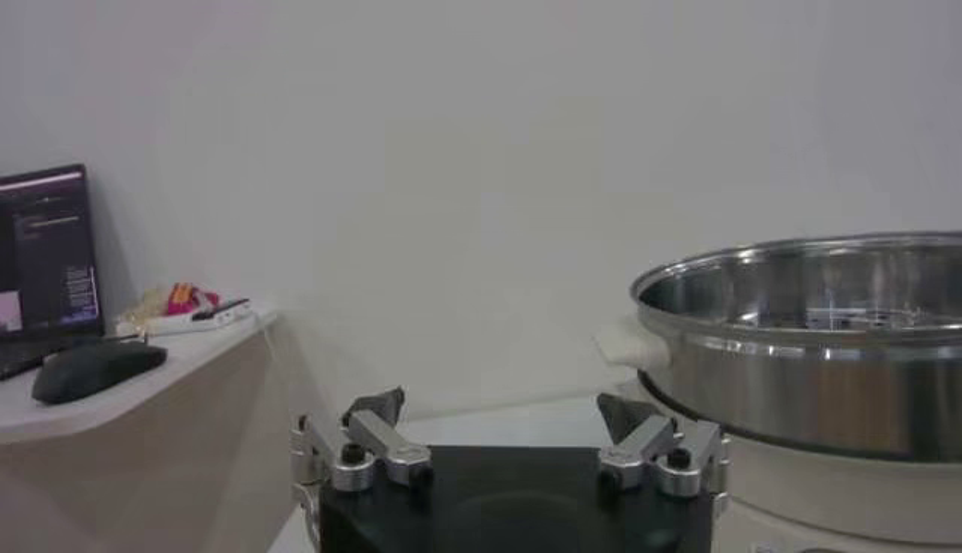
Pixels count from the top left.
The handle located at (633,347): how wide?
44 millimeters

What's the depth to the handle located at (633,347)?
367 millimeters

